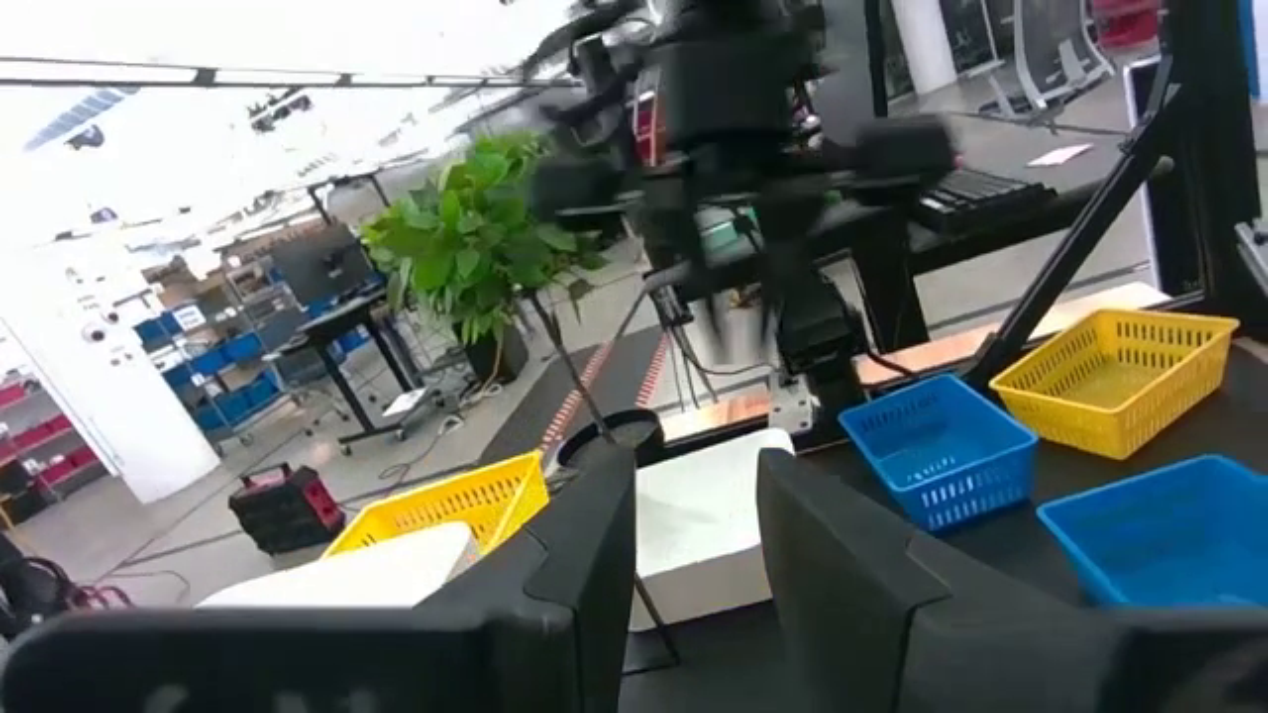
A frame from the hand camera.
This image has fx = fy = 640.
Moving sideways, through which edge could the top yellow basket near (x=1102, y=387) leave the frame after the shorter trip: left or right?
right
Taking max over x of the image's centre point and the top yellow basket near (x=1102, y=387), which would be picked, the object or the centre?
the object
